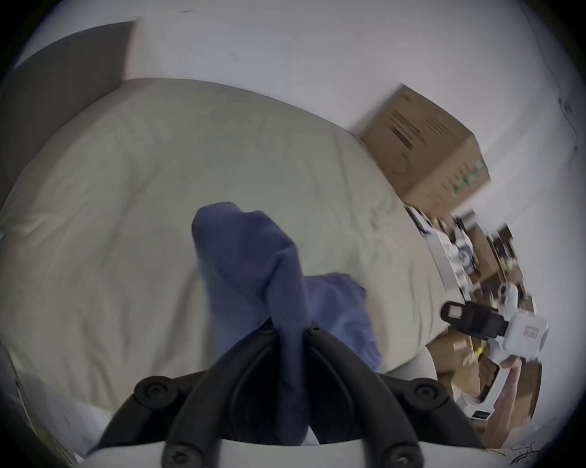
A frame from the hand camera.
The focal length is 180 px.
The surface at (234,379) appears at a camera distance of 4.8 cm.
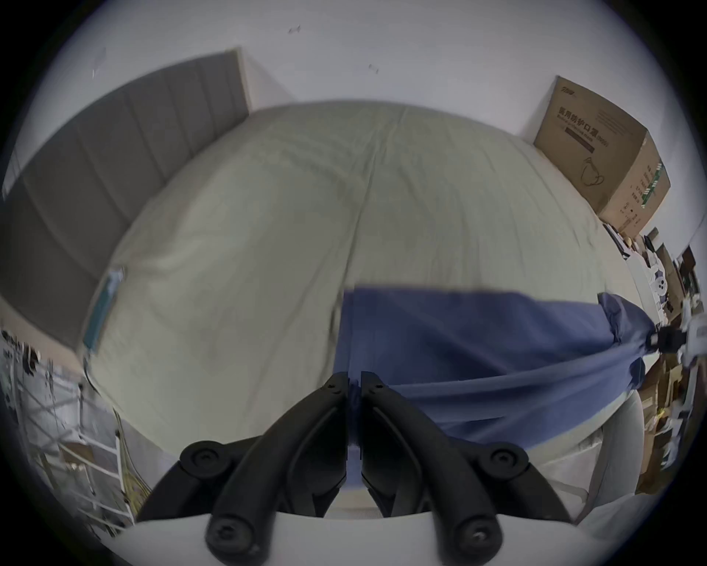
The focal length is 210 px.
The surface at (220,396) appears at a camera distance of 15.1 cm.
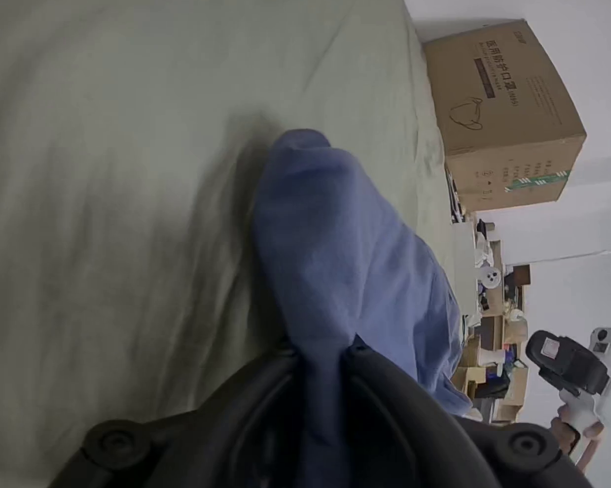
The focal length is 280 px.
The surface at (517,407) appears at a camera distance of 193.9 cm.
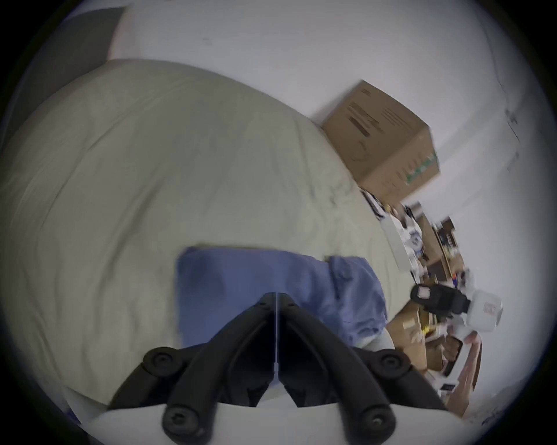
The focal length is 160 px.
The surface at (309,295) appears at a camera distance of 23.8 cm.
